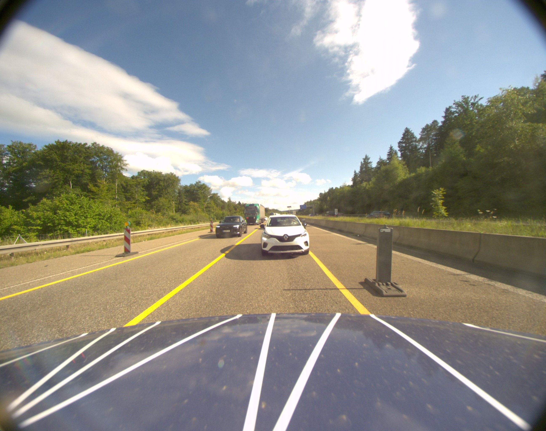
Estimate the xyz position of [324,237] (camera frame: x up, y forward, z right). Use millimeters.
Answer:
(-1363, 13162, 3451)

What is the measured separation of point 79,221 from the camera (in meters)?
16.5

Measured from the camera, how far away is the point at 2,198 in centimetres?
5094

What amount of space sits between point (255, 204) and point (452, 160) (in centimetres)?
3326

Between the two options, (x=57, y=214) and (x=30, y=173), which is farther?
(x=30, y=173)

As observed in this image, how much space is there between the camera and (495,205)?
25.2 metres

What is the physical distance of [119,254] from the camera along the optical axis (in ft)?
31.1

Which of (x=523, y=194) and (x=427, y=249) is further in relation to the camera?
(x=523, y=194)

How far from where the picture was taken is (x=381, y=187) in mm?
46996

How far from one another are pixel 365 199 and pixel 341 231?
4775 centimetres

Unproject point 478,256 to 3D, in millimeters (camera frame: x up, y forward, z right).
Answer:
(-1075, 5351, 5704)

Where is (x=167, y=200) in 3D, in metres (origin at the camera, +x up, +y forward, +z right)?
(7.00, 76.96, -42.87)

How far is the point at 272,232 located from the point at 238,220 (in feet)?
31.5

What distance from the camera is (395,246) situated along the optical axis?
8.84 m

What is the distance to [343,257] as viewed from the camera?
23.5 feet

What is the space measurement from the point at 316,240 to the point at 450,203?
1273 inches

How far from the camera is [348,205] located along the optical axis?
71.6m

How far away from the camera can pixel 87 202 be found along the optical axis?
18.7 metres

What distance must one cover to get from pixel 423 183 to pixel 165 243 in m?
44.0

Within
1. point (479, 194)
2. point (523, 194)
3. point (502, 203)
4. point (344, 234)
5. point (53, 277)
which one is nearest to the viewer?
point (53, 277)

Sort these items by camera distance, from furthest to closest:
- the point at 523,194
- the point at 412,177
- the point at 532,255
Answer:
the point at 412,177 → the point at 523,194 → the point at 532,255

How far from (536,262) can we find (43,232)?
2762 cm

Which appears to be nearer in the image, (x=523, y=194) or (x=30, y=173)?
(x=523, y=194)
